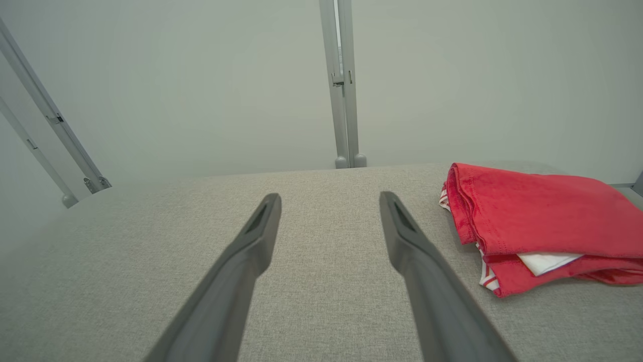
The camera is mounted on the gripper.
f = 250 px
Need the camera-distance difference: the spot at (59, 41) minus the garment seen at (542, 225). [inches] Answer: 14.8in
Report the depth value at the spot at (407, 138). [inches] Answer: 25.2in
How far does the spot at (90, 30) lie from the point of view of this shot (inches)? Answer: 23.8in
